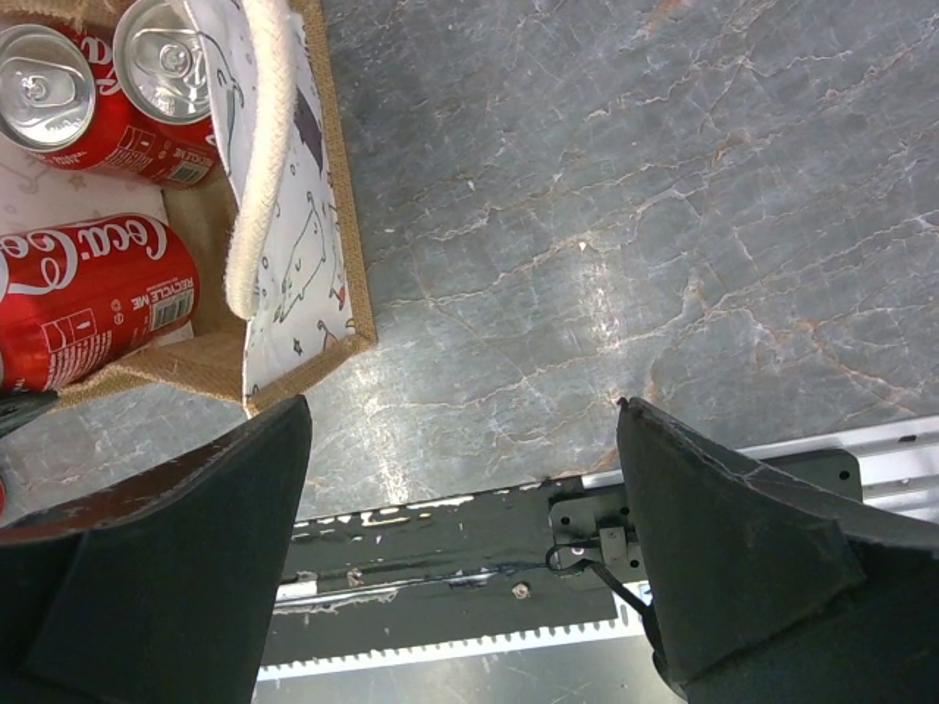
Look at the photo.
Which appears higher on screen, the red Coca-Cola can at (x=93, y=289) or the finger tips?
the red Coca-Cola can at (x=93, y=289)

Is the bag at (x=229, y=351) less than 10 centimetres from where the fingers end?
no

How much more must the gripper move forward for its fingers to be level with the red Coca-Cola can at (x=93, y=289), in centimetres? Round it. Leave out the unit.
9

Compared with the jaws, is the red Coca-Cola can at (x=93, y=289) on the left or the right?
left

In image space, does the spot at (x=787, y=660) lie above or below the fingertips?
below

